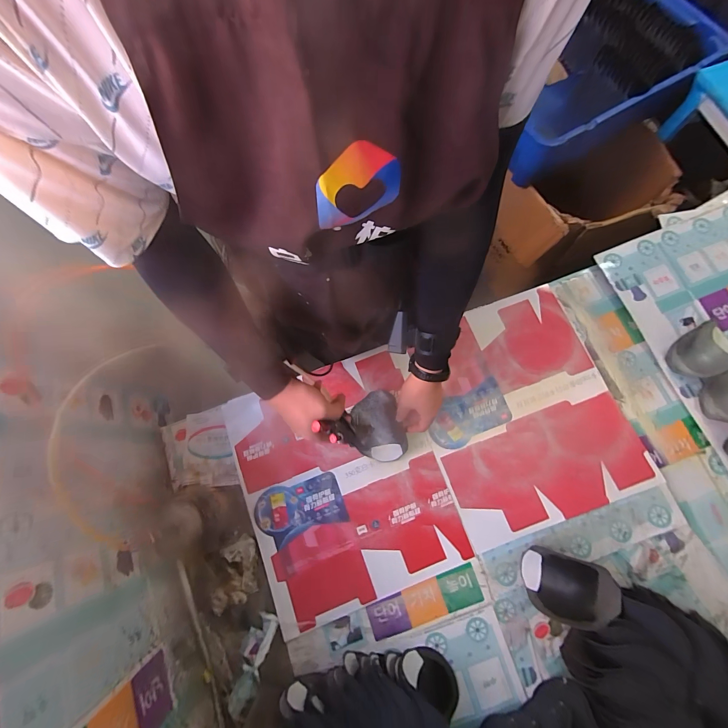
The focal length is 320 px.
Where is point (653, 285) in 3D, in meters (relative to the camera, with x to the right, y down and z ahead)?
(0.683, -0.186, 0.749)

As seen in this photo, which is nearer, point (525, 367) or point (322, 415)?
point (322, 415)

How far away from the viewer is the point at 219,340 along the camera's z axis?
1.322ft

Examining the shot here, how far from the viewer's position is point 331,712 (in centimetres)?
52.4

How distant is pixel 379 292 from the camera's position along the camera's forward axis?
491 mm

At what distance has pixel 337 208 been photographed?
9.80 inches

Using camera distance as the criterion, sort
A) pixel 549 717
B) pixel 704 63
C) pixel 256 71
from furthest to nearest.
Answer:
1. pixel 704 63
2. pixel 549 717
3. pixel 256 71

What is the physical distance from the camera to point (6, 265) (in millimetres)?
507

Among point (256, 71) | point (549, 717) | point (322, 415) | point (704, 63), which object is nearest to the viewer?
point (256, 71)

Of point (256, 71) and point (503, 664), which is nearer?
point (256, 71)

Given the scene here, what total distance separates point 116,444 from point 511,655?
32.97 inches

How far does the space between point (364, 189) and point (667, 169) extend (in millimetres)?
1340

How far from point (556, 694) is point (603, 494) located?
0.35 m

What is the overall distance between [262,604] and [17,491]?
1.455 feet

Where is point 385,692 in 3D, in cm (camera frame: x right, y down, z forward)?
(3.5, 54.7, 52.9)

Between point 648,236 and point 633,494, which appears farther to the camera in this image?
point 648,236

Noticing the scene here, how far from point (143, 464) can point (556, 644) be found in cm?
87.0

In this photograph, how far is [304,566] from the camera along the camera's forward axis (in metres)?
0.63

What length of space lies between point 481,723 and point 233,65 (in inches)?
37.21

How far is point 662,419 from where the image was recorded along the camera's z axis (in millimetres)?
679

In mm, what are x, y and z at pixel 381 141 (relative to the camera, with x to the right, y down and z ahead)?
(12, -160, 228)

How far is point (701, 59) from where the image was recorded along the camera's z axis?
3.025 feet

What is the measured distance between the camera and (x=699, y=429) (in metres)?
0.67
